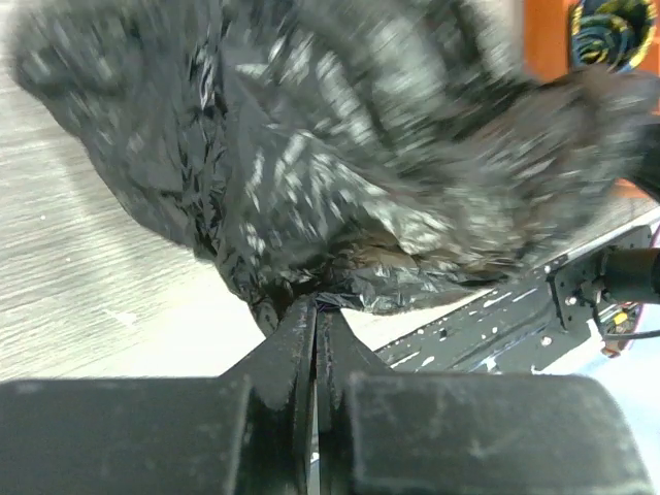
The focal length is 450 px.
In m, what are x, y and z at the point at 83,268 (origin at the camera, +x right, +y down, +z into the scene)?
(-0.162, 0.014, 0.287)

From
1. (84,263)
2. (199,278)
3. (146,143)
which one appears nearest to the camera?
(146,143)

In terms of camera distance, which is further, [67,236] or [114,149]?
[67,236]

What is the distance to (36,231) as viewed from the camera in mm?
275

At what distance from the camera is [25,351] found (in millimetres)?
271

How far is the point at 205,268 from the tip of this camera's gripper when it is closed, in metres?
0.196

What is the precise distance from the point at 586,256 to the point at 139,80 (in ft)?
1.651

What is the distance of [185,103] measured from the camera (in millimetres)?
184

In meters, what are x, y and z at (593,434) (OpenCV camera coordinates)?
(0.019, 0.013, 0.032)

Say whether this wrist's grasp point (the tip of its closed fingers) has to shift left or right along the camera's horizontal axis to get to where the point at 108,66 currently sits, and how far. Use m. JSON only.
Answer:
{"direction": "left", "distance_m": 0.094}

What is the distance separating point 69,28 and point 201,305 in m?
0.190

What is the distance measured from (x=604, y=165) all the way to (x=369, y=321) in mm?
259

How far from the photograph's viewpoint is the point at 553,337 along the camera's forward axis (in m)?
0.493

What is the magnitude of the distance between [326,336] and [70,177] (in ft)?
0.838

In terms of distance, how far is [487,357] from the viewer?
1.474 feet

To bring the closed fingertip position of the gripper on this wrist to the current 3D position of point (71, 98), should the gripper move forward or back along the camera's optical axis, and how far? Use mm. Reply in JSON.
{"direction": "forward", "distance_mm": 59}

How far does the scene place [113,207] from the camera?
0.296m

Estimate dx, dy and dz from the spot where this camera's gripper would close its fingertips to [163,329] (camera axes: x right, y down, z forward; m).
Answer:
(-0.112, 0.039, 0.160)

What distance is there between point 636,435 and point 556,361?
7.75 inches

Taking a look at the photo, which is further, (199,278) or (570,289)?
(570,289)

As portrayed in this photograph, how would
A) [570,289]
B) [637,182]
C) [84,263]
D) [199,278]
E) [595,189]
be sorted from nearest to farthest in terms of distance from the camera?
1. [595,189]
2. [637,182]
3. [84,263]
4. [199,278]
5. [570,289]

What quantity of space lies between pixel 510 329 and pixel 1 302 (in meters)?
0.442

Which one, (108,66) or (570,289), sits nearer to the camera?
(108,66)

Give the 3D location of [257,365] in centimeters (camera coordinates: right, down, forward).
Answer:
(-1.4, 2.3, 8.6)

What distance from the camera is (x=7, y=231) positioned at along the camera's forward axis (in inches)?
10.57

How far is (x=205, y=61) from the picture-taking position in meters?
0.179

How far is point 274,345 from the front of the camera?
9.7cm
